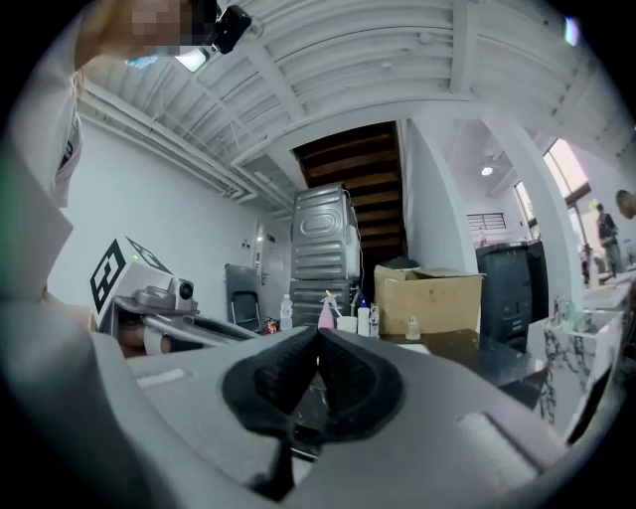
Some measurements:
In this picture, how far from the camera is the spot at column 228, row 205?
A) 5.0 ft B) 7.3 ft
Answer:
B)
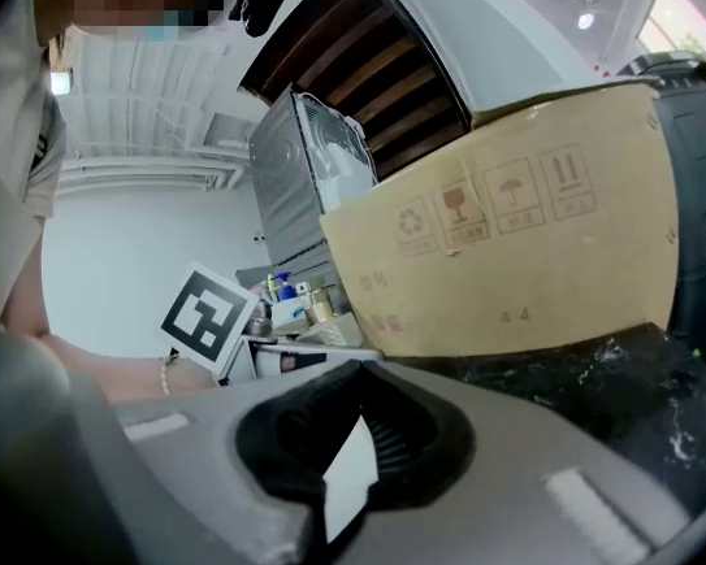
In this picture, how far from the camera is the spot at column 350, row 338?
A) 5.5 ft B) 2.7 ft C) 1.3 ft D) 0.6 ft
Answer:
D)
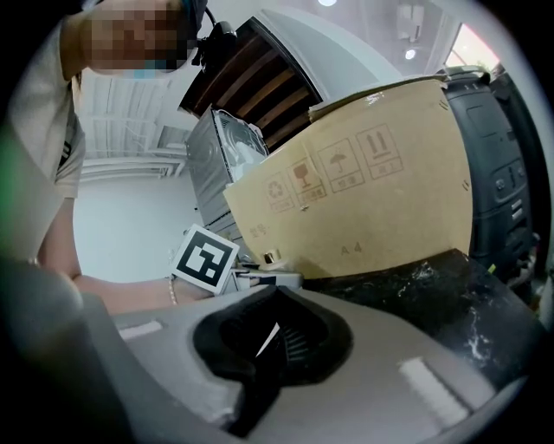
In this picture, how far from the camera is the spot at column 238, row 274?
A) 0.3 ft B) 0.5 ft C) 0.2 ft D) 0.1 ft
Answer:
B)
